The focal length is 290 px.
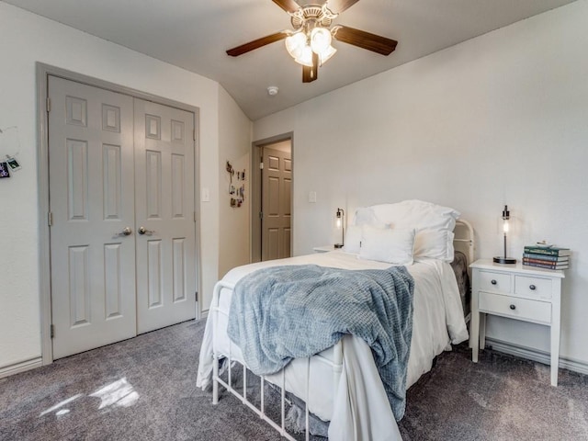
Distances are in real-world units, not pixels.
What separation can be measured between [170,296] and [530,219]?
10.6 ft

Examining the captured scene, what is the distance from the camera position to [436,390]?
181 cm

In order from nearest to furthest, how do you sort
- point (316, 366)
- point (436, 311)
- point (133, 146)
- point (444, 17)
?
point (316, 366), point (436, 311), point (444, 17), point (133, 146)

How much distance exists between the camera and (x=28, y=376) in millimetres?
2014

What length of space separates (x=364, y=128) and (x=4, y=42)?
9.93ft

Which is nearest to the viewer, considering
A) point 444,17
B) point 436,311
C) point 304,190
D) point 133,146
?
point 436,311

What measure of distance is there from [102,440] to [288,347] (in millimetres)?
1095

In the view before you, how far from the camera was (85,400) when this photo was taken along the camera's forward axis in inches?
68.7

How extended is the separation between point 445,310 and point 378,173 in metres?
1.61

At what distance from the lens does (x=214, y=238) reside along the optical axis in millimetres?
3266

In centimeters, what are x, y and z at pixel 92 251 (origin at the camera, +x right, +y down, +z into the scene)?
(-169, 26, 241)

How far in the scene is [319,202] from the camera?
141 inches

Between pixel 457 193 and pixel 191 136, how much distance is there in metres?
2.67

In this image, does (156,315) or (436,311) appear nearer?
(436,311)

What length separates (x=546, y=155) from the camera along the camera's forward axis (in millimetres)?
2145

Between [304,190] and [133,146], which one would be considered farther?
[304,190]

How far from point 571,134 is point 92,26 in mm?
3694

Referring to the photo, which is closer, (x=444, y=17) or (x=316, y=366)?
(x=316, y=366)

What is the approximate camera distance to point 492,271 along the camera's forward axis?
2.07 meters

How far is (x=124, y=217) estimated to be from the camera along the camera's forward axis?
2576 millimetres

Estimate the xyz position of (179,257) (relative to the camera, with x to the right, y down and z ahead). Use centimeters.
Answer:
(-118, 38, 296)

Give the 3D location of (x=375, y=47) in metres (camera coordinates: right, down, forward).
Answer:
(0.55, -1.17, 1.94)

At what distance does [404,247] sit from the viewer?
2.13 meters
